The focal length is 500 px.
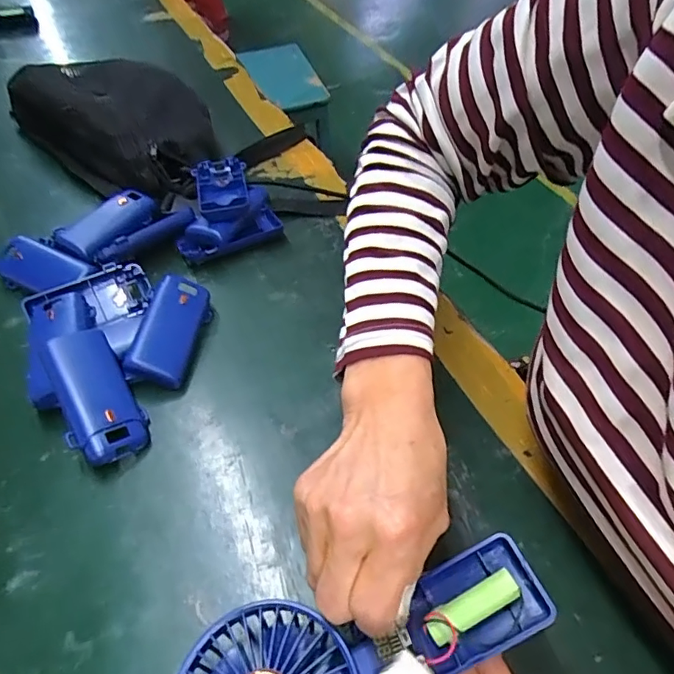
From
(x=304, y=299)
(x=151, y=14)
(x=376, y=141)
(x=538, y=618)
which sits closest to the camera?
(x=538, y=618)

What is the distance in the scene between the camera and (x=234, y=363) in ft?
1.283

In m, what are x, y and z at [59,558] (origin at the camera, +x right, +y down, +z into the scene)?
(-0.165, 0.132, 0.299)

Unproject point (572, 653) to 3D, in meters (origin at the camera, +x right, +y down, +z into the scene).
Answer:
(0.127, 0.171, 0.272)

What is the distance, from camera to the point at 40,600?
11.22 inches

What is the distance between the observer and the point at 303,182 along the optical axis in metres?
0.542

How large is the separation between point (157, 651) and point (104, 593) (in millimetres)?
46

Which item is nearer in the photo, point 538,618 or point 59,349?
point 538,618

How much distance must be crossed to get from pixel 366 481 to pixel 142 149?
42.2cm

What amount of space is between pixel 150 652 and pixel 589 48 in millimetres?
373

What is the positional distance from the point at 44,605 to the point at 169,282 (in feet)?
0.756

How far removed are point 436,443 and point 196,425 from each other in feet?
0.599

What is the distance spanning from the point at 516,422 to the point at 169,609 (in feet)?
0.823

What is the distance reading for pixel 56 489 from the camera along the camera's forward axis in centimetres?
32.8

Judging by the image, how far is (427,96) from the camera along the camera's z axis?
310 mm

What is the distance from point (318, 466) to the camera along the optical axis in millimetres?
257

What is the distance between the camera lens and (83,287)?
0.411 m

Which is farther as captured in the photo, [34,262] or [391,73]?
[391,73]

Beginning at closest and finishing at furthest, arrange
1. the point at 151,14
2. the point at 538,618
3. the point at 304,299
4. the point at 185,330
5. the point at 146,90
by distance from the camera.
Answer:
the point at 538,618 < the point at 185,330 < the point at 304,299 < the point at 146,90 < the point at 151,14

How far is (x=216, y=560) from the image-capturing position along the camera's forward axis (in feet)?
0.986

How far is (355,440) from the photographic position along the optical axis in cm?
25.8

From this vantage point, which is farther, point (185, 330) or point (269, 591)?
point (185, 330)

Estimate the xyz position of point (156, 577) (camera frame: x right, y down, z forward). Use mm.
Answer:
(-105, 140, 293)
